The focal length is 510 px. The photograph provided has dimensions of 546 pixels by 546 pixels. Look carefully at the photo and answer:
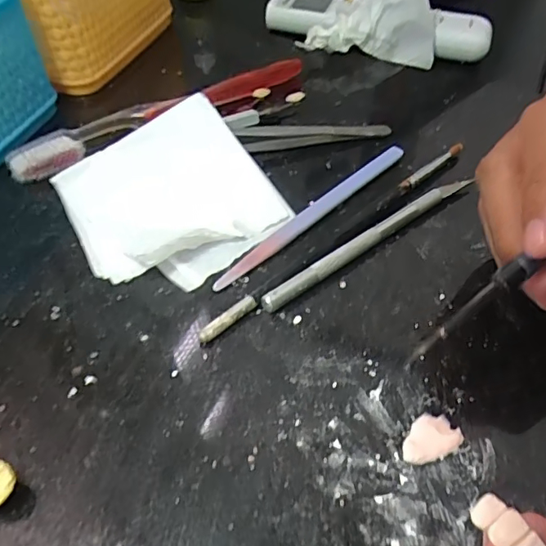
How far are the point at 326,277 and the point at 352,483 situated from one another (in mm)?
96

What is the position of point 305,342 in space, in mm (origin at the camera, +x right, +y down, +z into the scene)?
(14, 30, 213)

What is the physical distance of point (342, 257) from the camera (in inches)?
9.39

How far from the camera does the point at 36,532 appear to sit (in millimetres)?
163

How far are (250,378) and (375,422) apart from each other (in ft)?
0.17

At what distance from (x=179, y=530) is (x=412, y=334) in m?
0.12

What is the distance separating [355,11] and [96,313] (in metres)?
0.27

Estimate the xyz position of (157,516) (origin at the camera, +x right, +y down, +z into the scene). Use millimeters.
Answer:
(-38, 82, 165)

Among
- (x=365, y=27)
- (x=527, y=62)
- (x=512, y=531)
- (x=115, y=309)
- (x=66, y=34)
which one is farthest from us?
(x=527, y=62)

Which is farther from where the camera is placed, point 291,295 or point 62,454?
point 291,295

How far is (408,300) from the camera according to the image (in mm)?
227

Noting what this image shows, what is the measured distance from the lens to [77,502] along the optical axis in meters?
0.17

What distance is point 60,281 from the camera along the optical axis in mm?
240

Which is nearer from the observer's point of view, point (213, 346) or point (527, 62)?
point (213, 346)

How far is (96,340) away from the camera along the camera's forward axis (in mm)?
217

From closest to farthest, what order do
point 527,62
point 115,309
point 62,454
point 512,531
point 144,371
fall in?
point 512,531, point 62,454, point 144,371, point 115,309, point 527,62

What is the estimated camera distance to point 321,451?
0.18m

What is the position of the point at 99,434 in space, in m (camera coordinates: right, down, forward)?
(-0.063, 0.060, 0.187)

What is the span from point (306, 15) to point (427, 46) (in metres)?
0.10

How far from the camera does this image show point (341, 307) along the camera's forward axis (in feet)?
0.74

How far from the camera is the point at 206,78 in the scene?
55.6cm

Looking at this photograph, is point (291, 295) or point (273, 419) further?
point (291, 295)

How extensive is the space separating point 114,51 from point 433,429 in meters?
0.31
